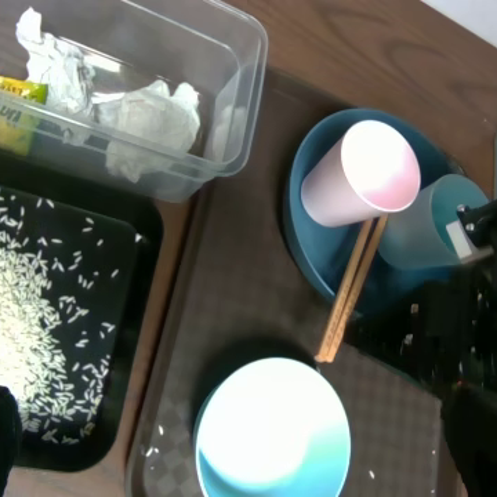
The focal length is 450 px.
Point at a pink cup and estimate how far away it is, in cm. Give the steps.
Position in the image: (361, 184)
Opposite edges: (302, 187), (414, 157)
Apparent span = sqrt((414 - 302)**2 + (187 - 157)**2) = 116 px
Real span ~ 9.4 cm
Depth = focal length * real span / apparent span = 450 * 9.4 / 116 = 36.5 cm
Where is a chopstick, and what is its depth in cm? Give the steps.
Position in the image: (367, 243)
Opposite edges: (322, 362), (369, 237)
Apparent span = sqrt((369 - 322)**2 + (362 - 237)**2) = 134 px
Real span ~ 11.5 cm
Depth = focal length * real span / apparent span = 450 * 11.5 / 134 = 38.6 cm
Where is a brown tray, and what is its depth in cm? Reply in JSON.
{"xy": [247, 308], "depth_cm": 37.8}
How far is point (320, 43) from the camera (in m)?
0.485
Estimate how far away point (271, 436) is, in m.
0.350
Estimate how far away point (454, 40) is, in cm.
57.1
